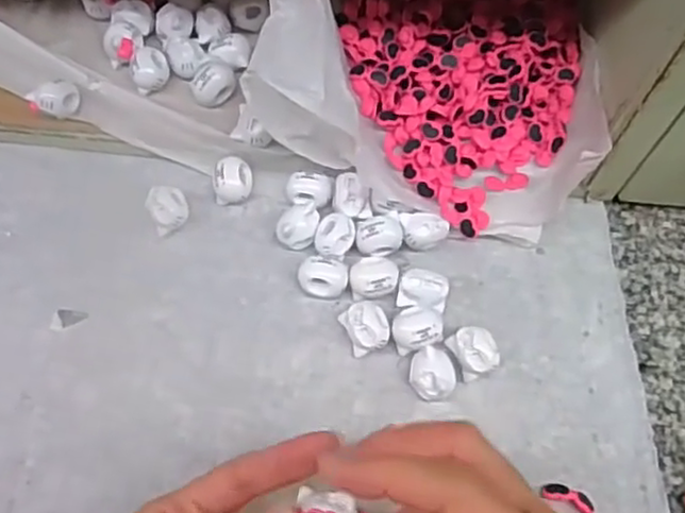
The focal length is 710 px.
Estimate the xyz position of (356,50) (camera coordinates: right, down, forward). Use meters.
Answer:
(0.008, -0.120, 0.409)

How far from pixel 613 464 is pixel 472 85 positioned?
0.695 ft

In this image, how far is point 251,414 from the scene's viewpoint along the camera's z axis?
0.352 m

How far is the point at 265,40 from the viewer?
1.141 feet

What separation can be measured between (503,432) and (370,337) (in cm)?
8.1

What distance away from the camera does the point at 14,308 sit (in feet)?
1.196

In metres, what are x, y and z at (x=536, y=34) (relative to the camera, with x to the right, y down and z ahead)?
(0.111, -0.128, 0.407)

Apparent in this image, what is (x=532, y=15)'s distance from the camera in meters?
0.417

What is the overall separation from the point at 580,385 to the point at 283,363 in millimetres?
152

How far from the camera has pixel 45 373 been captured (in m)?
0.351

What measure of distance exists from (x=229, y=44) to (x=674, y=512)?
1.113 feet

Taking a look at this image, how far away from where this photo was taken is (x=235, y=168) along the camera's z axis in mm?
390

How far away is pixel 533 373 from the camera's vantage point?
371 millimetres

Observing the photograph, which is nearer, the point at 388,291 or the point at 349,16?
the point at 388,291

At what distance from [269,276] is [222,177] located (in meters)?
0.060

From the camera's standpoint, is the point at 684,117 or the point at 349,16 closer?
the point at 684,117

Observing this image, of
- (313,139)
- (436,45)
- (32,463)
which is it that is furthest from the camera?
(436,45)

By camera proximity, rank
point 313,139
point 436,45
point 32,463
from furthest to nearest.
1. point 436,45
2. point 313,139
3. point 32,463

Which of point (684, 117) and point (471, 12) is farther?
point (471, 12)

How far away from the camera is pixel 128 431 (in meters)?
0.342

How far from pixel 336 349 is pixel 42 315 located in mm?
154

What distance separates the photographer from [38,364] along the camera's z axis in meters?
0.353

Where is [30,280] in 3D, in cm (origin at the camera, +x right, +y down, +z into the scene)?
(-16.6, 1.3, 37.3)
